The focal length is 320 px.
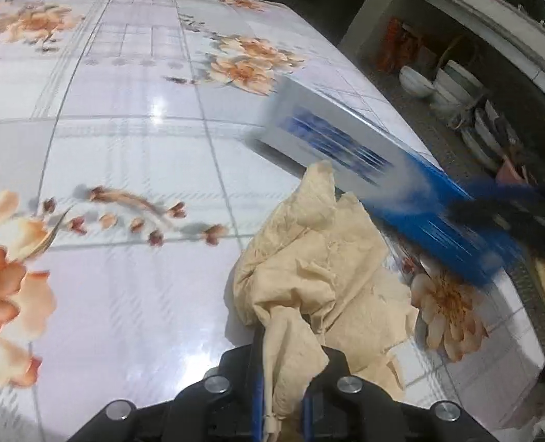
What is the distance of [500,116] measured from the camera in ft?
2.13

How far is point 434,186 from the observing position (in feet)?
0.59

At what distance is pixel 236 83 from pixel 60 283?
216 millimetres

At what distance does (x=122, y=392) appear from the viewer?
0.09m

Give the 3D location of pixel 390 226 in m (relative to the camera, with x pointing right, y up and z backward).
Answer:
(0.082, -0.003, -0.211)

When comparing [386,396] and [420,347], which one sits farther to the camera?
[420,347]

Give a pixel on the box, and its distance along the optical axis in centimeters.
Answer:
[365, 172], 19.3 centimeters

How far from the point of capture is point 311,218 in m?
0.13

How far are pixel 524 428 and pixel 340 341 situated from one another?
0.19 meters

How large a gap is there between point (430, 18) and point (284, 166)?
113.1cm

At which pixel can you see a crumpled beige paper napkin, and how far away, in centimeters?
(324,275), 12.1 centimeters

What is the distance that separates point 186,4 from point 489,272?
0.51 metres

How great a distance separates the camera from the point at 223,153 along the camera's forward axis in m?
0.19

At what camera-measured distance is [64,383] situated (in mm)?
84

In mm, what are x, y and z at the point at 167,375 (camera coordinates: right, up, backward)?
(-39, -56, -103)

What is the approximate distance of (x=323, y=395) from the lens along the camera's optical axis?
7.3 centimetres

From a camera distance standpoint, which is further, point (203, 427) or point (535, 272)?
point (535, 272)

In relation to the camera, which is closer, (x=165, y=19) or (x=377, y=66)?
(x=165, y=19)

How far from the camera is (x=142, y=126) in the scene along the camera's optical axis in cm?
18.0

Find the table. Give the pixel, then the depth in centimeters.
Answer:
(76,136), 15.6 centimeters
